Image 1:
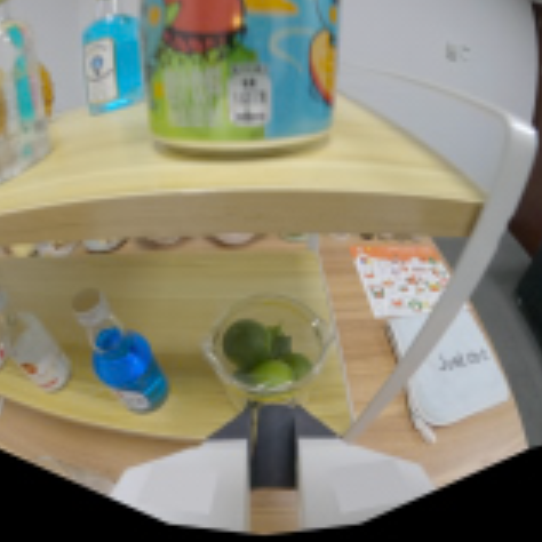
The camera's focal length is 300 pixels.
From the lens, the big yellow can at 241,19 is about 43 mm away.
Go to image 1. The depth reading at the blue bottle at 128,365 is 148 mm.
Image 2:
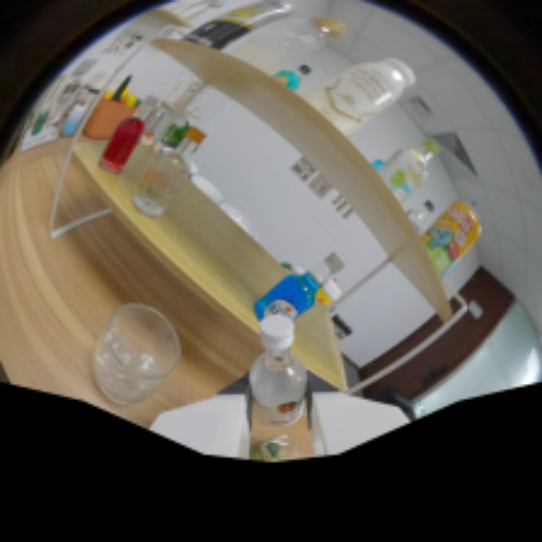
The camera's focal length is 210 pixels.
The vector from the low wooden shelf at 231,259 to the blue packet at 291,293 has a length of 94 mm.
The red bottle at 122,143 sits 148 mm from the camera.
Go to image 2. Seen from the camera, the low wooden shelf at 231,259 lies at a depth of 252 mm.
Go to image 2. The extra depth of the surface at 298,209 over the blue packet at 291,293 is 1706 mm.
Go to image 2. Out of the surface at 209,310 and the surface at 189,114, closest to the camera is the surface at 209,310.
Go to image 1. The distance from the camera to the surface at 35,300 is 247 mm.
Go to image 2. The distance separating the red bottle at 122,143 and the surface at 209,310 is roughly 330 mm.
